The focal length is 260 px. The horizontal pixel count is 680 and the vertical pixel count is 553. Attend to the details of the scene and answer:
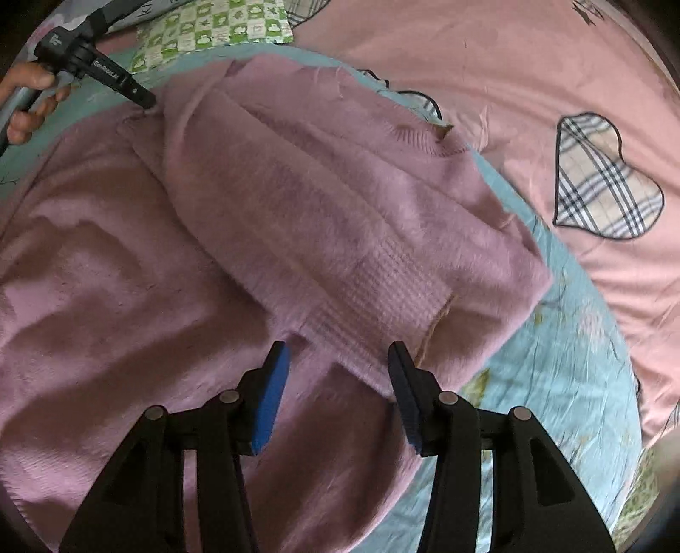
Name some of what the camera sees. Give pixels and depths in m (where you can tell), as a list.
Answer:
- pink duvet (510, 85)
- sweater (128, 277): 0.127 m

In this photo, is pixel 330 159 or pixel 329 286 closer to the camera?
pixel 329 286

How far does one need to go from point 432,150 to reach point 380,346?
212 mm

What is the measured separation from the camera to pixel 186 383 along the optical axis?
11.4cm

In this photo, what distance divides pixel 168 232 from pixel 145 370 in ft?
0.296

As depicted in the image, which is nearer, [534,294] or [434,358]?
[434,358]

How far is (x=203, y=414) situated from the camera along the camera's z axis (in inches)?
2.57

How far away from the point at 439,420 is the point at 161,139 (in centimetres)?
28.7

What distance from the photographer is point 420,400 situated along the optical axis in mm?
77

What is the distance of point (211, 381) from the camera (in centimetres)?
12.2

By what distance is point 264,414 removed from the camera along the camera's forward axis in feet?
0.249

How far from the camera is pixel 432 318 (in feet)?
0.466

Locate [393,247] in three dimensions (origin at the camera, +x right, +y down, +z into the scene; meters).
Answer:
(0.032, -0.020, 0.148)

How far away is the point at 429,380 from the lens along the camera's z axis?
0.086 metres

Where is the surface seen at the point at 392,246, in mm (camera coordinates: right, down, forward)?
(31, -20, 148)

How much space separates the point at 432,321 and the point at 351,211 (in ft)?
0.260

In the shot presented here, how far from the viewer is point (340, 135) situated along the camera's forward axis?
214mm
